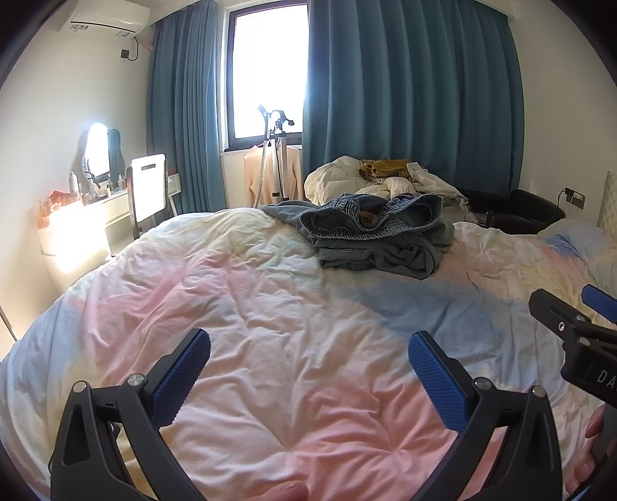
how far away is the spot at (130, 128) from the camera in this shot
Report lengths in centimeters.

Depth: 126.9 centimeters.

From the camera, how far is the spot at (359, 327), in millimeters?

324 millimeters from the camera.

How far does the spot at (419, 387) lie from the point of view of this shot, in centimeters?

The depth is 22.8 centimeters.

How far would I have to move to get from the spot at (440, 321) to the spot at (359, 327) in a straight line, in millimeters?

I'd say 136 millimeters.

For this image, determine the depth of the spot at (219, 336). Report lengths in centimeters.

Around 30.2 centimeters.

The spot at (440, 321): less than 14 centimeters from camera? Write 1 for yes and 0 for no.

0

